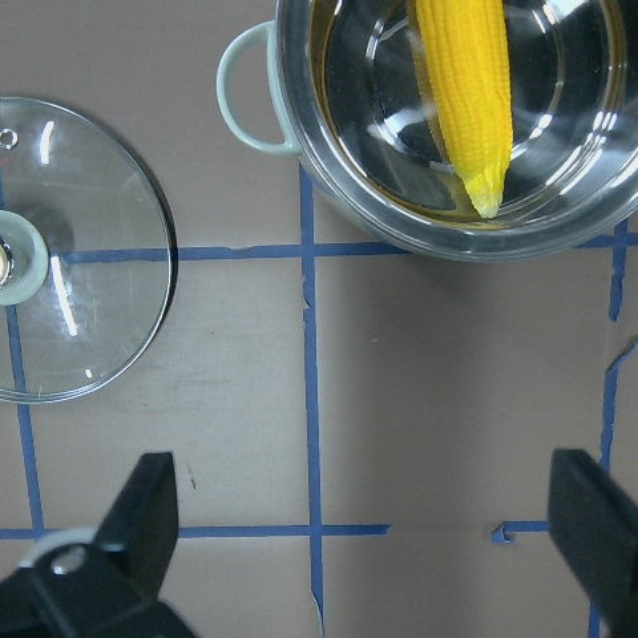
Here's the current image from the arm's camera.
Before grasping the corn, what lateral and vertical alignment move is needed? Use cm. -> Move 7.3cm right and 12.5cm up.
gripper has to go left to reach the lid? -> yep
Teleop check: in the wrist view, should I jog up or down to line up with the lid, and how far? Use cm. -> 2.7cm up.
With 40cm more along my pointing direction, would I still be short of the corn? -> nope
